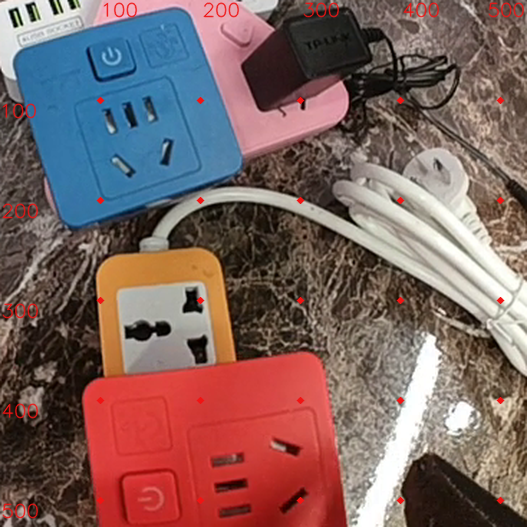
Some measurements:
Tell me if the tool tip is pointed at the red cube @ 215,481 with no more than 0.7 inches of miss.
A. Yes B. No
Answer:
A. Yes
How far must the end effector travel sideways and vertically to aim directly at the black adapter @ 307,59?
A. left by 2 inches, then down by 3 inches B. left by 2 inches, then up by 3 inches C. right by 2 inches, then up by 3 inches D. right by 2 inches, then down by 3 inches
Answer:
C. right by 2 inches, then up by 3 inches
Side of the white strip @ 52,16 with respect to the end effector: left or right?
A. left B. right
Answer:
A. left
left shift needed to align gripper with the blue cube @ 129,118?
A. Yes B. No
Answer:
A. Yes
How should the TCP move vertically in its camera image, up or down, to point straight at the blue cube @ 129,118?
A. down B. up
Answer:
B. up
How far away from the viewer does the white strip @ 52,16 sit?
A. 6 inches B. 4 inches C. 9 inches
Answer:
C. 9 inches
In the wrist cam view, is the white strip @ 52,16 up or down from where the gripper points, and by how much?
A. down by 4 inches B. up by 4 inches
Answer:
B. up by 4 inches
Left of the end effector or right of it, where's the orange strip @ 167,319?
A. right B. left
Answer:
B. left
